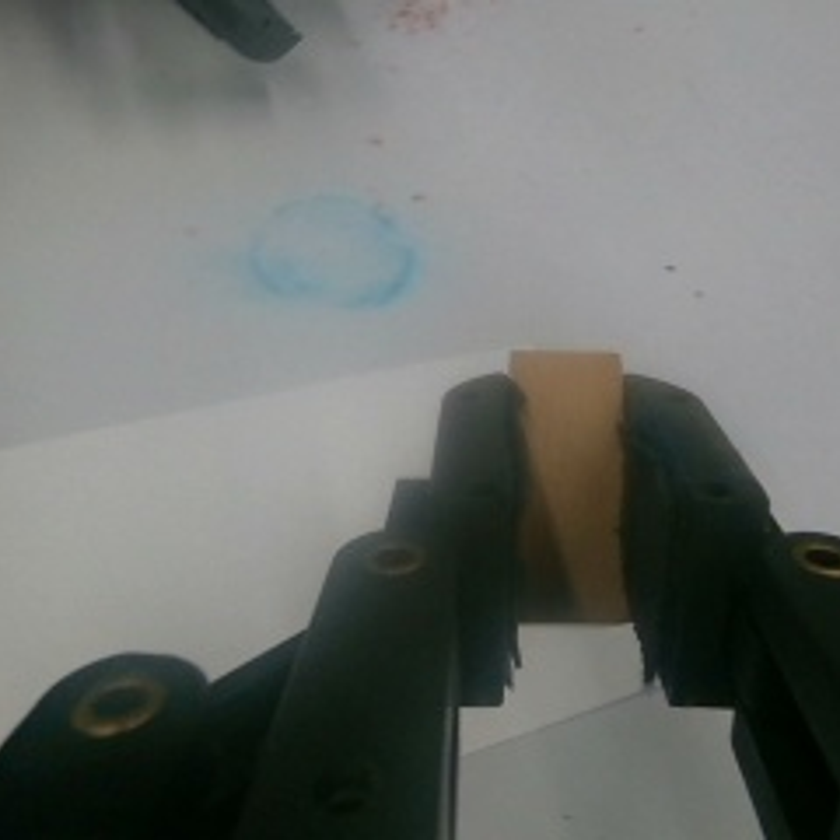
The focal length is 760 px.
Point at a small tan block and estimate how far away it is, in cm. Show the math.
Location: (568, 460)
Opposite edges: (566, 351), (570, 620)
Apparent size = √((570 - 566)² + (620 - 351)²) = 269 px
Actual size ≈ 3.7 cm
Distance = focal length · actual size / apparent size = 760 · 3.7 / 269 = 10.5 cm
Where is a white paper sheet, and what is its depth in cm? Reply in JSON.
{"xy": [183, 526], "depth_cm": 18.0}
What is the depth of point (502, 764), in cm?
16.3
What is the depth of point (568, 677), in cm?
17.5
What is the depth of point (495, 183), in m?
0.256
